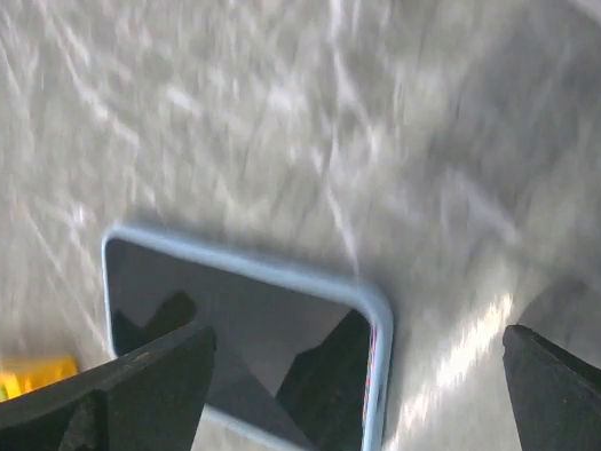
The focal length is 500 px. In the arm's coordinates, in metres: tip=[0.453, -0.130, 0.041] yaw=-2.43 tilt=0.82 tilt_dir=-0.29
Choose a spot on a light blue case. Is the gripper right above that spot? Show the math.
Light blue case: at (276, 271)
Going straight down, the gripper lands at: (392, 315)
Gap right in the picture ≈ -0.046 m
Gap up in the picture ≈ 0.011 m
Picture right, in the arm's axes = (cos(yaw), sin(yaw)) = (cos(-2.43), sin(-2.43)) = (-0.757, -0.653)
Picture up, in the arm's axes = (-sin(yaw), cos(yaw)) = (0.653, -0.757)
Move = gap right × picture right + gap up × picture up = -0.046 × (-0.757, -0.653) + 0.011 × (0.653, -0.757) = (0.042, 0.022) m
Goal = tip + move = (0.453, -0.130) + (0.042, 0.022) = (0.495, -0.108) m
Length of the move = √(0.042² + 0.022²) = 0.047 m
Lined up (within 0.02 m)? 0.047 ≥ 0.02, so no
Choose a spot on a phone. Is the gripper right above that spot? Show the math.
Phone: at (300, 319)
Going straight down, the gripper lands at: (392, 315)
Gap right in the picture ≈ -0.036 m
Gap up in the picture ≈ -0.006 m
Picture right, in the arm's axes = (cos(yaw), sin(yaw)) = (cos(-2.43), sin(-2.43)) = (-0.757, -0.653)
Picture up, in the arm's axes = (-sin(yaw), cos(yaw)) = (0.653, -0.757)
Move = gap right × picture right + gap up × picture up = -0.036 × (-0.757, -0.653) + (-0.006) × (0.653, -0.757) = (0.023, 0.028) m
Goal = tip + move = (0.453, -0.130) + (0.023, 0.028) = (0.476, -0.102) m
Length of the move = √(0.023² + 0.028²) = 0.036 m
Lined up (within 0.02 m)? 0.036 ≥ 0.02, so no
